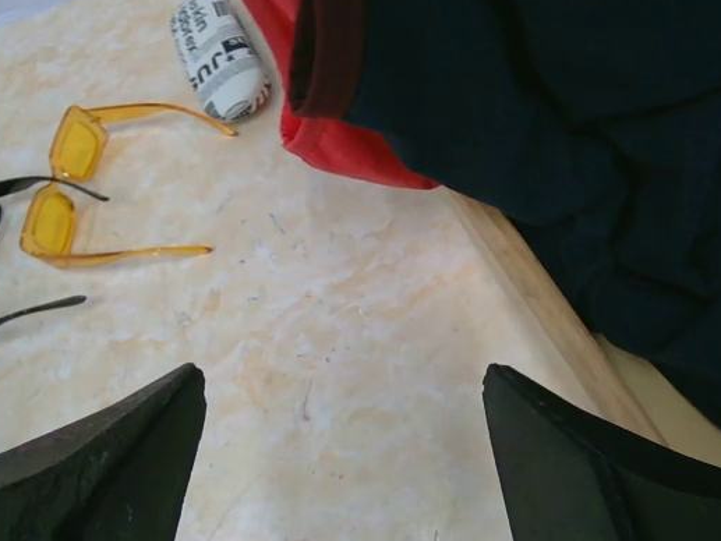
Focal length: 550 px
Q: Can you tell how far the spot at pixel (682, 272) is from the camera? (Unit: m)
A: Around 0.260 m.
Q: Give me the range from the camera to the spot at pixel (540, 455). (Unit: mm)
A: Around 105 mm.
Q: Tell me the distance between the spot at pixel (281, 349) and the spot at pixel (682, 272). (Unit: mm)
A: Around 245 mm.
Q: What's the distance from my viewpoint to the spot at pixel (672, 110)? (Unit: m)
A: Around 0.253 m.
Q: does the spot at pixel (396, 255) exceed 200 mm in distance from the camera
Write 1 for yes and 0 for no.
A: 1
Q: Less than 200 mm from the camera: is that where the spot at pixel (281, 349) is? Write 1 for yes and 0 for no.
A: 0
